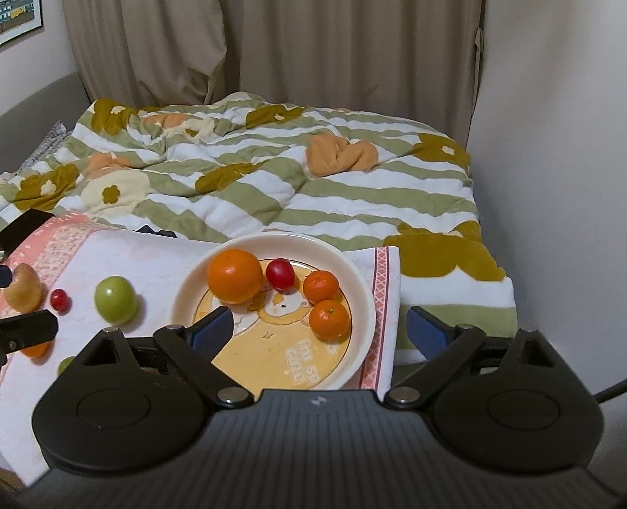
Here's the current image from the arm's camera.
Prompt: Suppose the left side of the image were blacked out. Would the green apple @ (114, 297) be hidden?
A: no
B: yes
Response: B

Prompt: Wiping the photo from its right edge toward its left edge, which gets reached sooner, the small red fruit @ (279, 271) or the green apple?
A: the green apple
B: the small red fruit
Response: B

